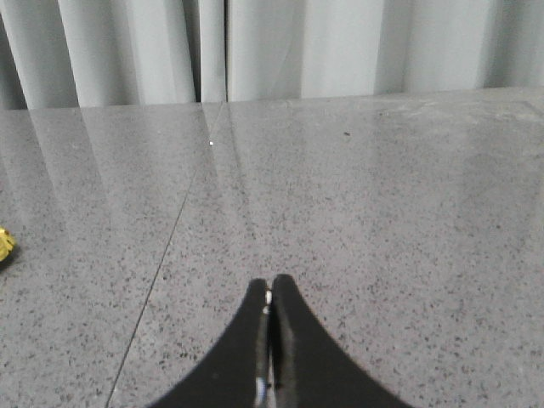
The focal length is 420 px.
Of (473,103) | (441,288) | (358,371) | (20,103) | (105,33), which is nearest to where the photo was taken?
(358,371)

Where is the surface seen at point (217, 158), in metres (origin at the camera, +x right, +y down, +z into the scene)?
(-0.056, -0.038, 0.449)

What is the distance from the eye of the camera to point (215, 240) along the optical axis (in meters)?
0.301

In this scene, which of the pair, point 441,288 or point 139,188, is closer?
point 441,288

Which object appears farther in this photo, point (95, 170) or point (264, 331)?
point (95, 170)

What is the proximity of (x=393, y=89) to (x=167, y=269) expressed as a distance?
1.761ft

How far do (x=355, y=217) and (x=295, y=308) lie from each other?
0.239 m

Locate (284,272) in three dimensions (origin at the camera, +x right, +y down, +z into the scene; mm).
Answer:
(9, 50, 265)

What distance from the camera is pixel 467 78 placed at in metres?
0.661

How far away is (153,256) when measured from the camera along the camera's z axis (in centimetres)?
28.8

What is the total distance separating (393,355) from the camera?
0.203m

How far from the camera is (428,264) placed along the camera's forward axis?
0.874 ft

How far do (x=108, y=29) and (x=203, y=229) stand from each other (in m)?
0.475

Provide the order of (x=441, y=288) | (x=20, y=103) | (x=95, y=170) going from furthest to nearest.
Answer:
(x=20, y=103)
(x=95, y=170)
(x=441, y=288)

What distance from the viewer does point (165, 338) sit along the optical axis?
0.719 ft

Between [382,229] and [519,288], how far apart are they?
0.307 ft

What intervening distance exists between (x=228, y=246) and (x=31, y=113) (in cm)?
51.1

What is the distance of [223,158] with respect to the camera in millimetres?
448

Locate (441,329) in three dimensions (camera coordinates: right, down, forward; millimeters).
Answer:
(89, 70, 217)

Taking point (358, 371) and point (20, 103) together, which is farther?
point (20, 103)

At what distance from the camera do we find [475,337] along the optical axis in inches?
8.33

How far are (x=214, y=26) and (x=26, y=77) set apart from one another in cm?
31.2

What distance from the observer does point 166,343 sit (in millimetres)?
216
